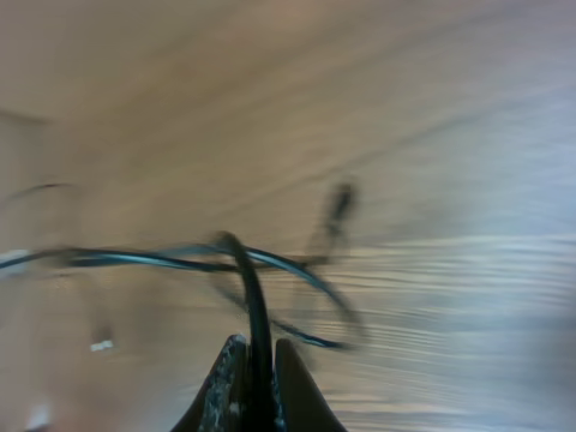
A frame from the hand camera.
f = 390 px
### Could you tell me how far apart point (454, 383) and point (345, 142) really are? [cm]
27.3 centimeters

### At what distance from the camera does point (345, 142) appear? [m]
0.453 meters

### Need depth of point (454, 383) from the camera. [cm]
37.8 centimeters

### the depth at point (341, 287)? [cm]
44.9 centimeters

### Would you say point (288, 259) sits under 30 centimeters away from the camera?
no

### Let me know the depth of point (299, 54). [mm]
494 millimeters

